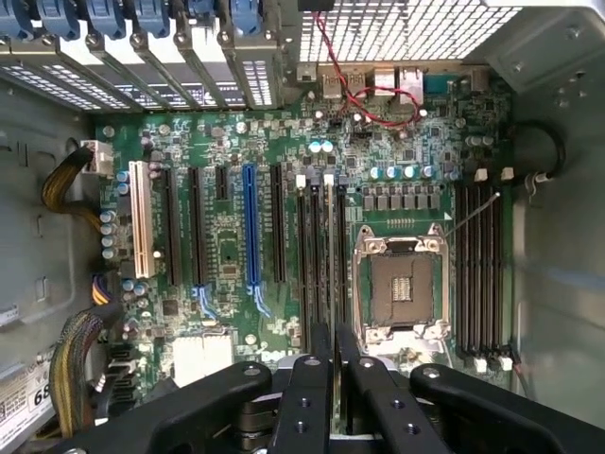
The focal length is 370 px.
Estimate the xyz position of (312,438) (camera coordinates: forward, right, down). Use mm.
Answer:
(71, 2, 40)

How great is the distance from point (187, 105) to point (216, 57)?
0.309 ft

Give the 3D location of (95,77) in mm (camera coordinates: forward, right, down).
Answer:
(206, -115, -86)

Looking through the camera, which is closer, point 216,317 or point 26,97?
point 26,97

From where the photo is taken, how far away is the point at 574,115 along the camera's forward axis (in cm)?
22.9

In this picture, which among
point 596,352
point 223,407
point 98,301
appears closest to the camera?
point 223,407

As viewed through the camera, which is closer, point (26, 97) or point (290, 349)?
point (26, 97)

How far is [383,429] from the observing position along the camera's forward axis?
0.247 feet

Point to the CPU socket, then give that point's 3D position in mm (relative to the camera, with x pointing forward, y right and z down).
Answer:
[403, 288], at (297, 81, 46)

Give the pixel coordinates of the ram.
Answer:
[333, 285]

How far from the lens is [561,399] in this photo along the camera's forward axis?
24.8 centimetres

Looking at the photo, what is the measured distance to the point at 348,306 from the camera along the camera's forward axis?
296 millimetres

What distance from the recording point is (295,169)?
0.29 m

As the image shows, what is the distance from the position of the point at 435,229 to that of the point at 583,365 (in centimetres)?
12.8

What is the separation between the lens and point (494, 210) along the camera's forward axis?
29.2 centimetres

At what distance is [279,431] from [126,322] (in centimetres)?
25.7

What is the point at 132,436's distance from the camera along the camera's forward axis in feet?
0.24

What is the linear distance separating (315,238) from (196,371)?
5.47 inches

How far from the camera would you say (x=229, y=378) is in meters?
0.10
